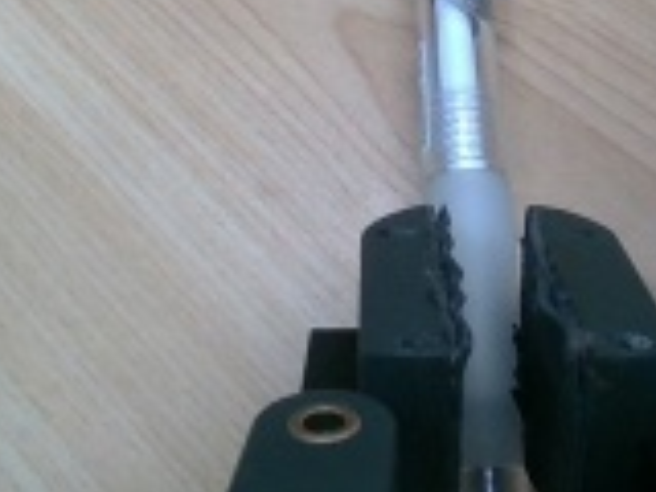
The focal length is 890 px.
Tell me the distance from the viewpoint to the point at (x=600, y=170). (Unit: centimeters) Just the number.
Answer: 12.6
Find the distance between the point at (x=428, y=174) and the camera. (Unit: centimeters) Just the number.
Answer: 11.1
Compute the depth of the point at (x=166, y=252) in camera coordinates. (Unit: centimeters) Just the number.
Answer: 12.6
Is the point at (x=71, y=2) set back farther from the camera than the point at (x=592, y=407)? True or false?
Answer: True
How far is the point at (x=362, y=149) from where the picture was taken? (Unit: centimeters) Just the number.
Answer: 13.2
How far is the point at (x=428, y=174) located from the point at (x=301, y=75)? (Unit: centimeters) Just the number.
Answer: 3.8
